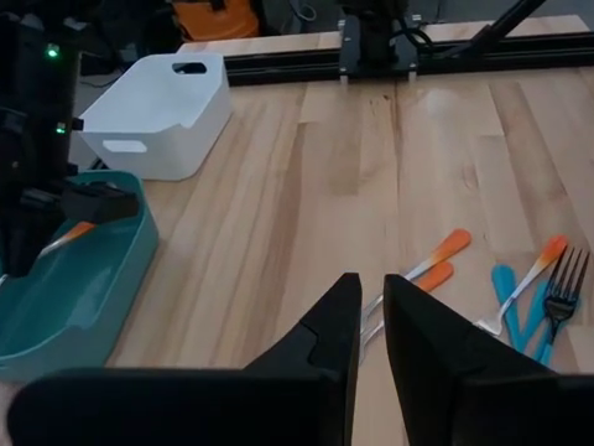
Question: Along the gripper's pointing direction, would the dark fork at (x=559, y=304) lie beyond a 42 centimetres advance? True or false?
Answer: false

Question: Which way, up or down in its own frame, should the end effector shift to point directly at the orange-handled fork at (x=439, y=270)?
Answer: down

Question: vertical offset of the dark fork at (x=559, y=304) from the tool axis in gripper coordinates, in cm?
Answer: 12.5 centimetres down

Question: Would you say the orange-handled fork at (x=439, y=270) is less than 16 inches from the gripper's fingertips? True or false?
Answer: true

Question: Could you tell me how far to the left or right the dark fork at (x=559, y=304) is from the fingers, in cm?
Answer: 17.8 centimetres to the right

